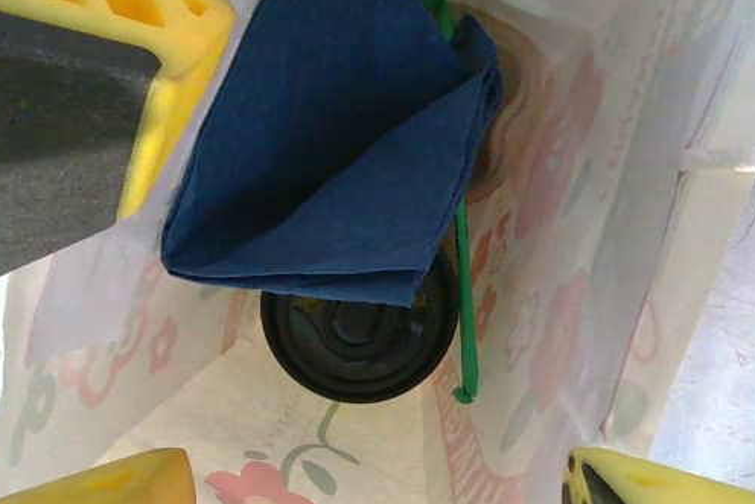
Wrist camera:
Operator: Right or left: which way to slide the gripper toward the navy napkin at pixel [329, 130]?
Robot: Left
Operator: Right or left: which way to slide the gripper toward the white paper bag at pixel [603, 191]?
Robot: Right
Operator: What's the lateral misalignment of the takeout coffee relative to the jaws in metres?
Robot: Left by 0.006 metres
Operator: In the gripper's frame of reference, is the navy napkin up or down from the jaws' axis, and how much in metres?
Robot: Up by 0.016 metres
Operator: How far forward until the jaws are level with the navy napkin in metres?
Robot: Approximately 0.150 metres
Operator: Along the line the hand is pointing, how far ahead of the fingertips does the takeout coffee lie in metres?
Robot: Approximately 0.150 metres
